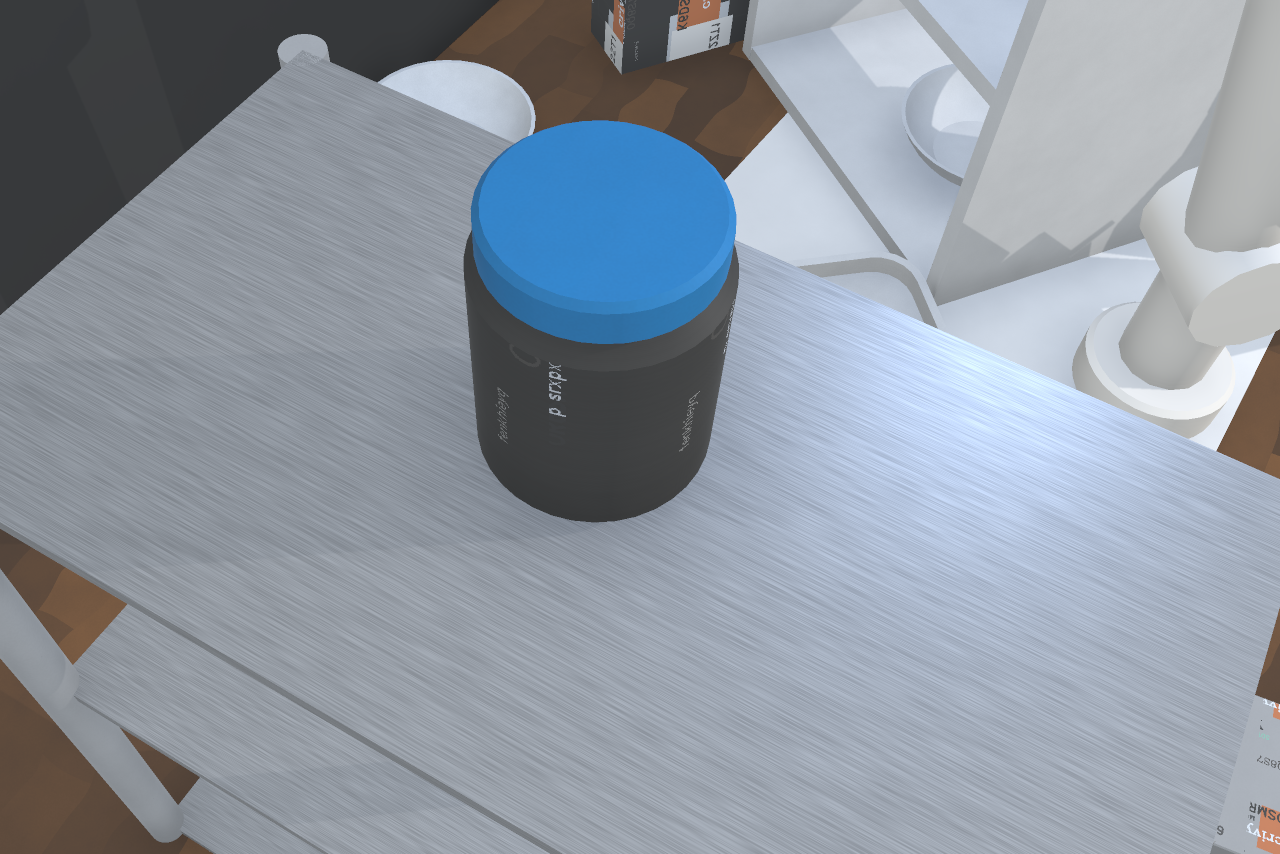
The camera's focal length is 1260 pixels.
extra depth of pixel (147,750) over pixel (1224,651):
0.336m
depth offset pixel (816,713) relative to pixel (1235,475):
-0.053m
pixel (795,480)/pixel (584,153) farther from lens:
pixel (795,480)
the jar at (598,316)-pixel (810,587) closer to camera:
the jar at (598,316)
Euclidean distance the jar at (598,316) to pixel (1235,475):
0.223m
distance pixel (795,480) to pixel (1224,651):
0.130m
